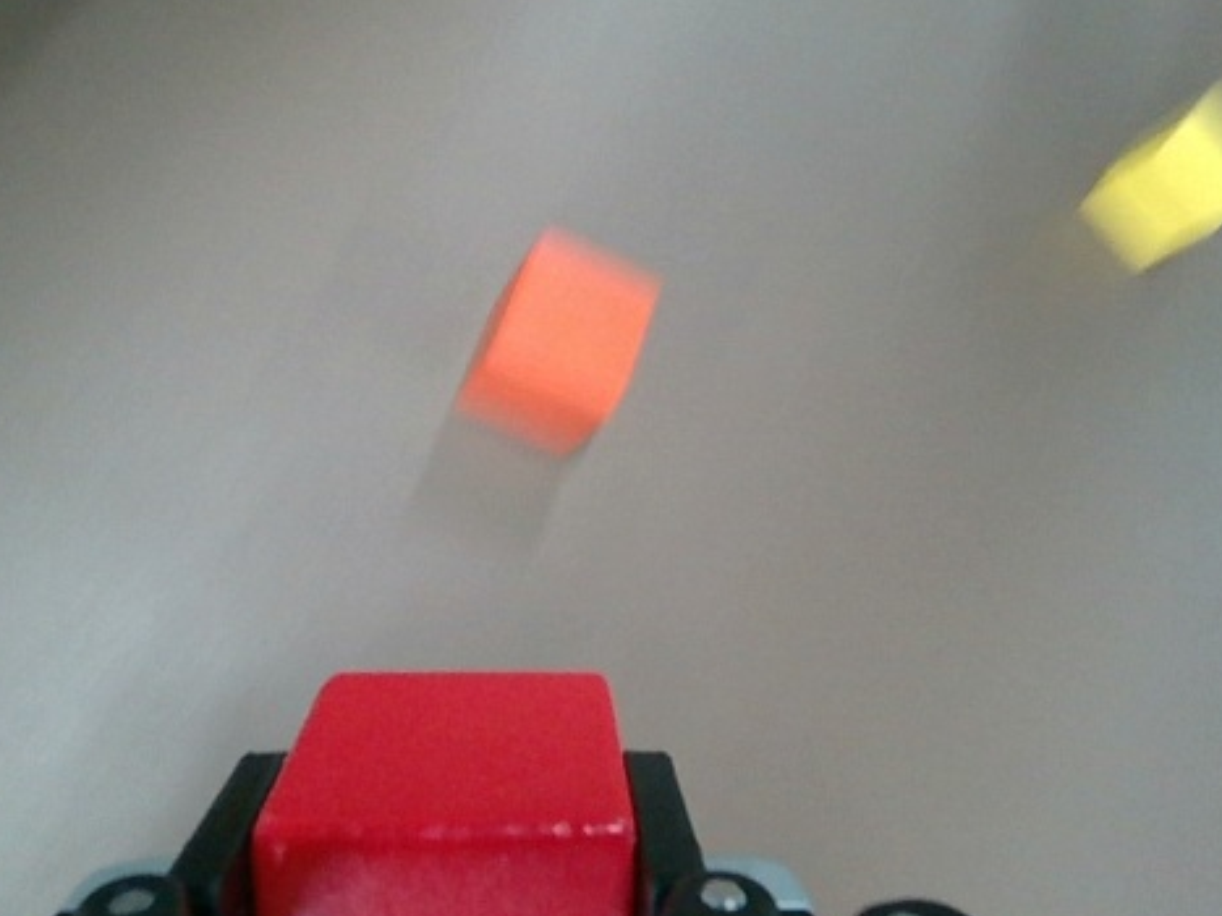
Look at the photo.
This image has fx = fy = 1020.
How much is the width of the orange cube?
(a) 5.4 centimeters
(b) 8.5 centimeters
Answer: (a)
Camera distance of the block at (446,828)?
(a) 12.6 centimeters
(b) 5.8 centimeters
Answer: (a)
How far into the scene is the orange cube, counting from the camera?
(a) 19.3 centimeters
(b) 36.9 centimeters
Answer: (b)
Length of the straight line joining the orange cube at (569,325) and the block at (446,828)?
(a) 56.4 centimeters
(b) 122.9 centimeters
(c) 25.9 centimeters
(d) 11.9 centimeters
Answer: (c)
